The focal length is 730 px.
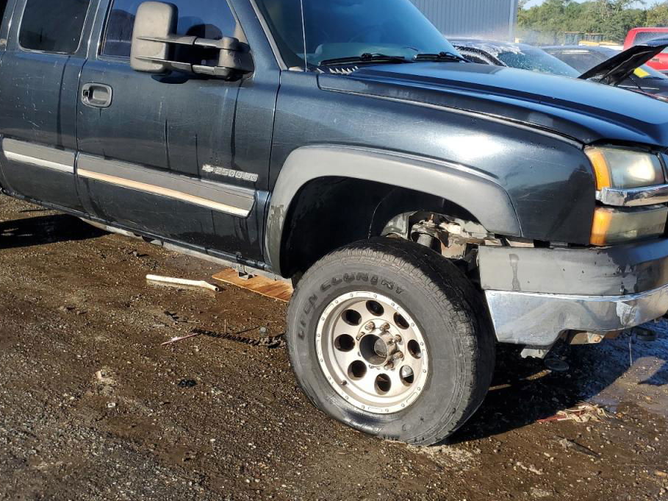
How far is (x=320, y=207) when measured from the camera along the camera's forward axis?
3297 millimetres

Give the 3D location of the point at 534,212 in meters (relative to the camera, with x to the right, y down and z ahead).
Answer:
(0.71, -0.14, 2.64)

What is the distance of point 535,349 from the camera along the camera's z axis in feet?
9.45

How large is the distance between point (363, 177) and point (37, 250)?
137 inches

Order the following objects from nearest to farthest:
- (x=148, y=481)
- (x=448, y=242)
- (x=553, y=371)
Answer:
(x=148, y=481) → (x=448, y=242) → (x=553, y=371)

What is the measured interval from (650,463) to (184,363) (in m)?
2.17

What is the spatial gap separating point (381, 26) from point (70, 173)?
6.14 feet

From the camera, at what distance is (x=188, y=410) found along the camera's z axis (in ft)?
10.6

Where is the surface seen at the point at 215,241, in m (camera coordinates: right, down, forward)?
(-0.58, -0.04, 3.53)

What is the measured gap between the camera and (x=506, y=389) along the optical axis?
3680mm

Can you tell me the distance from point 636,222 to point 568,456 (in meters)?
1.03

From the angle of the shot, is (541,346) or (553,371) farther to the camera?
(553,371)

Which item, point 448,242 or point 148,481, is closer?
point 148,481

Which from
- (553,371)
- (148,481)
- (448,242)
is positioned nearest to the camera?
(148,481)

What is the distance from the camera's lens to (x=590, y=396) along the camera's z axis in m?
3.68

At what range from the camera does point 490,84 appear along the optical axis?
311cm

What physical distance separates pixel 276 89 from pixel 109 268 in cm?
253

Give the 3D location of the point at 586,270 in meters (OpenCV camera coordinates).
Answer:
(0.89, 0.07, 2.64)

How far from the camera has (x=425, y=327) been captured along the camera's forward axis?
2.86m

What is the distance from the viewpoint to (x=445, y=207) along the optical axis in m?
3.09

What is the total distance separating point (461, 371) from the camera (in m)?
2.81

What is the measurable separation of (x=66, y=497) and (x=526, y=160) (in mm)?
2032

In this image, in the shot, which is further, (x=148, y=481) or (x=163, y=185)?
(x=163, y=185)
